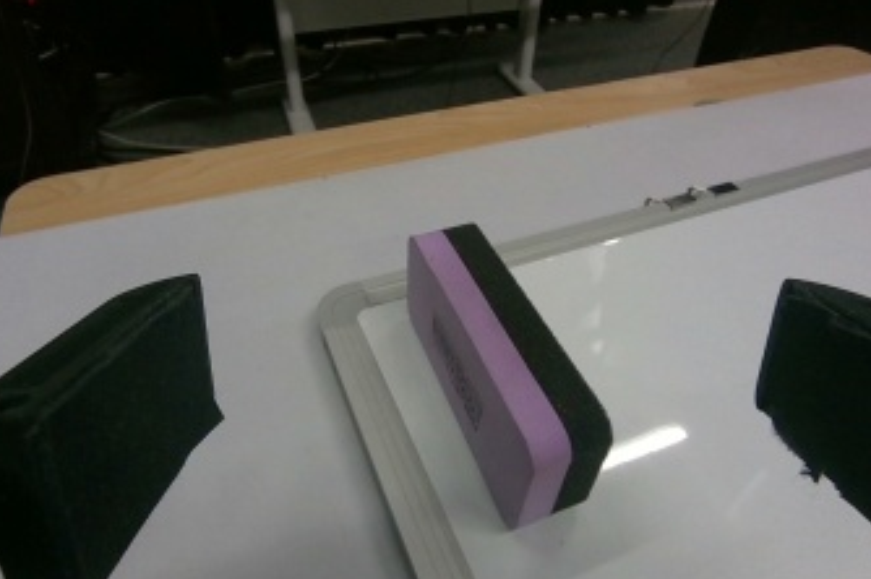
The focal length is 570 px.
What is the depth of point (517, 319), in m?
0.192
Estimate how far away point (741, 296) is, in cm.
27.5
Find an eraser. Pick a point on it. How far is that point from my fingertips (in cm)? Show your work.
Where the fingertips would meet: at (478, 314), depth ~ 11.4 cm
Eraser: at (528, 410), depth ~ 16.5 cm
Ahead = object depth - fingertip depth = 16.5 - 11.4 = 5.1 cm
Right of the fingertips ~ 1.9 cm
Down from the fingertips ~ 3.2 cm
Distance = sqrt(ahead**2 + right**2 + down**2) = sqrt(5.1**2 + 1.9**2 + 3.2**2) = 6.3 cm
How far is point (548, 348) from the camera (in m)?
0.183
